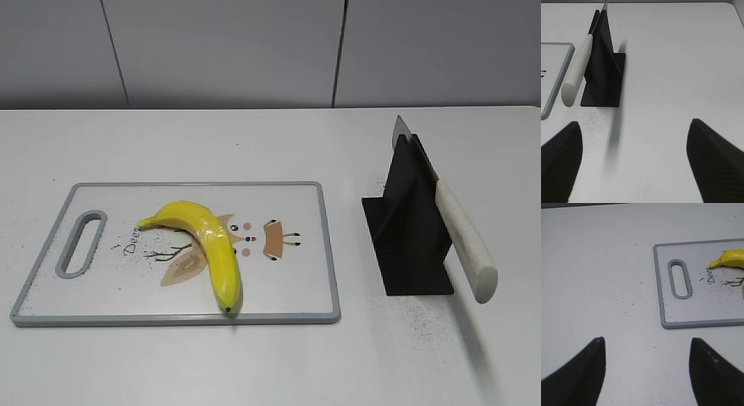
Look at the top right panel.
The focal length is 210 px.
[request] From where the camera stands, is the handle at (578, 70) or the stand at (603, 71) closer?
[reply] Looks like the handle.
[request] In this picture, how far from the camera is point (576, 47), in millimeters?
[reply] Close to 517 millimeters.
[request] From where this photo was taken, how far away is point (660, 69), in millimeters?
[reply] It's 465 millimeters away.
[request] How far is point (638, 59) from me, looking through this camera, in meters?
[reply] About 0.486 meters.
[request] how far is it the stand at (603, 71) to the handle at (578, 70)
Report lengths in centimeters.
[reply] That's roughly 12.1 centimeters.
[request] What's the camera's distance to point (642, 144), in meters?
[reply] Depth: 0.365 meters.
